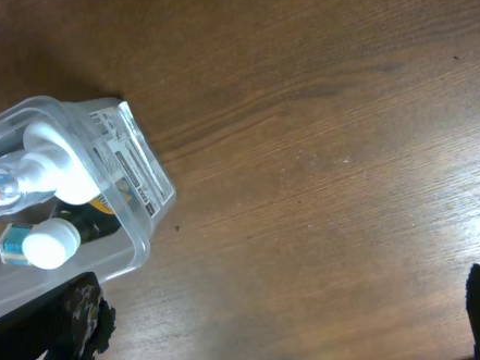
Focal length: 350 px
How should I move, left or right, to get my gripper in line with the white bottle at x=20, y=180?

Left, I think.

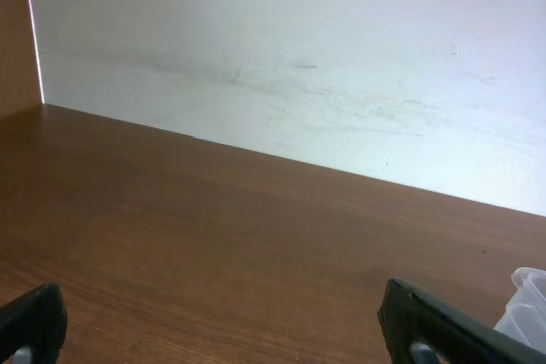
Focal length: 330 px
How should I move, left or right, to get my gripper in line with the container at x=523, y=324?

Right, I think.

